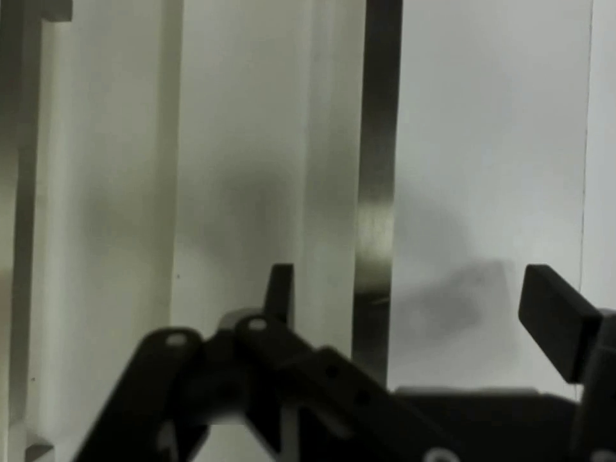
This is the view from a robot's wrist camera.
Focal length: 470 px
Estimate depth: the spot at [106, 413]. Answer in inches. 3.5 inches
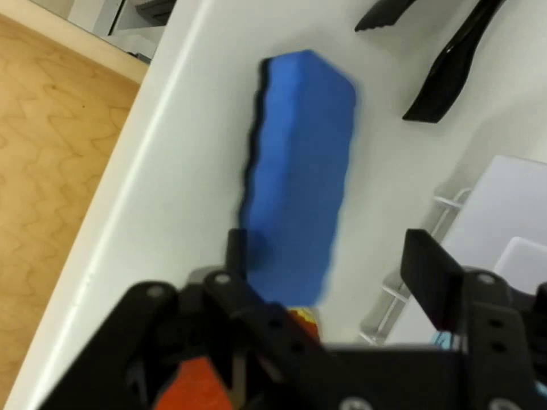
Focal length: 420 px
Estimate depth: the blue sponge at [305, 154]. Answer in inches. 7.5 inches
